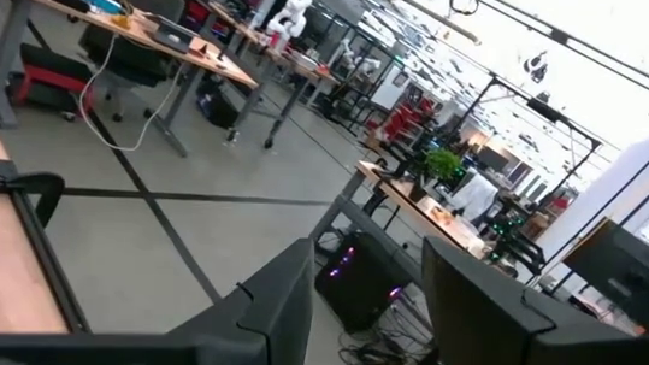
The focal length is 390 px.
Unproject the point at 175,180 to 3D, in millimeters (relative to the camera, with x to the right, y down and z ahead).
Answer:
(-1068, -17, 2791)

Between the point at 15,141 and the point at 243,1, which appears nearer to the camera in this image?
the point at 15,141

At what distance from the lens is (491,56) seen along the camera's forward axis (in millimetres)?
4822

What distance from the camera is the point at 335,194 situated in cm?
451.2

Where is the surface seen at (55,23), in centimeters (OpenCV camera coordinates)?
(-259.5, -153.7, 376.2)

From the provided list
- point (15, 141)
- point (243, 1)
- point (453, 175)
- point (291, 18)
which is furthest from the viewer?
point (243, 1)

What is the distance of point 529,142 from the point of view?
425.2 cm

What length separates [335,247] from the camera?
3.229 meters

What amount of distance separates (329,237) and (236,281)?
1129mm

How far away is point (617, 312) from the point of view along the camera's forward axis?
2.203 m

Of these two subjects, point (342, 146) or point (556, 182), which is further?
point (342, 146)

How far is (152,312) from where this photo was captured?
5.706 ft

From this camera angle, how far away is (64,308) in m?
0.593

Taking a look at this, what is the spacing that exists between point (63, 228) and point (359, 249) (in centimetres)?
166.5

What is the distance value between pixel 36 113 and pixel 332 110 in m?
4.027

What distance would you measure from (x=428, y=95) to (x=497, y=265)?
3.183 m

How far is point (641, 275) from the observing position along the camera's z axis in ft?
6.999

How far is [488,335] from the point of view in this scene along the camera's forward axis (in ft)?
0.225

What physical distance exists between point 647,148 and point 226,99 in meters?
4.237

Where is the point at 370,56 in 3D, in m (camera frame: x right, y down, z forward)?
(0.656, -1.804, 5.555)

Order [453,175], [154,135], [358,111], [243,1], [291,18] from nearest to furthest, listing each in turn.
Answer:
[453,175]
[154,135]
[291,18]
[243,1]
[358,111]

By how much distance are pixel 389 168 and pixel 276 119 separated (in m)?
1.785

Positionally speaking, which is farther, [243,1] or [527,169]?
[243,1]
